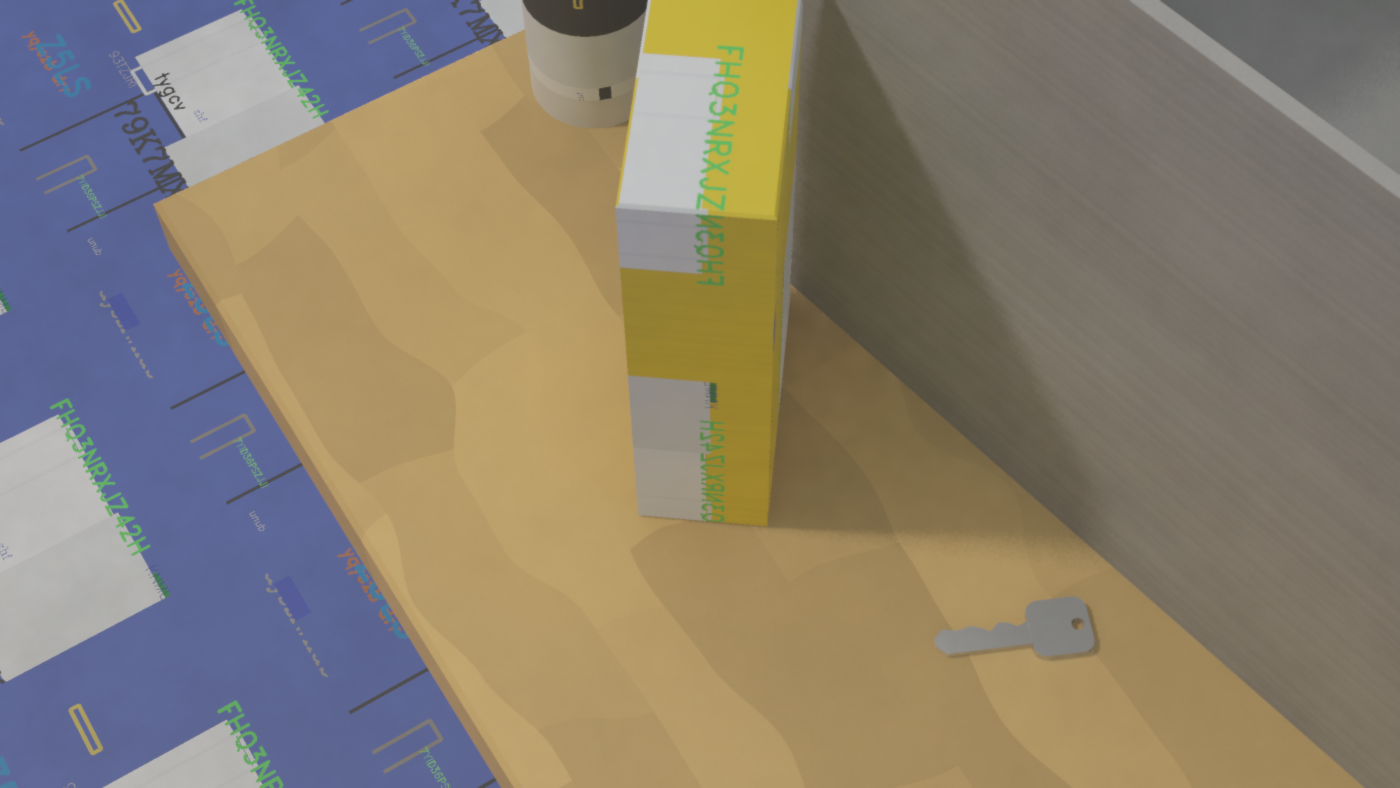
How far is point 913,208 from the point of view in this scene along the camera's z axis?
61.8 centimetres

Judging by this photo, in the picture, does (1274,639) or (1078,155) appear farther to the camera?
(1274,639)

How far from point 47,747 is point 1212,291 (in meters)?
1.007

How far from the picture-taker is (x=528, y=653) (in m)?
0.642

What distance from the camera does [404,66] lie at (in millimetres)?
1637

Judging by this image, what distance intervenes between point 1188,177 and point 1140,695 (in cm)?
18.8

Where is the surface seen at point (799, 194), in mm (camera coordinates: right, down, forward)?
(31, -62, 668)

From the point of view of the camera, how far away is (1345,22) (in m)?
0.766

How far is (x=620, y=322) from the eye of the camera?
70.5 centimetres

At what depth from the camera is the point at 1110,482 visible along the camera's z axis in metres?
0.624

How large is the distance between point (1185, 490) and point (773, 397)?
0.389 feet

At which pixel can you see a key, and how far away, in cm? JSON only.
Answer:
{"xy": [1035, 632], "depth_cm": 64.0}

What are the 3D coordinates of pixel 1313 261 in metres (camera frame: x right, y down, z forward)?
(0.140, -0.030, 0.489)

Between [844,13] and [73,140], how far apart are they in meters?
1.142

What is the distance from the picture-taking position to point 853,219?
0.650 metres

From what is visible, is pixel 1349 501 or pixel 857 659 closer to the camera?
pixel 1349 501

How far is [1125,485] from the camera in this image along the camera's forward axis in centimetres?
61.9

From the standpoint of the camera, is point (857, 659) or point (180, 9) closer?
point (857, 659)
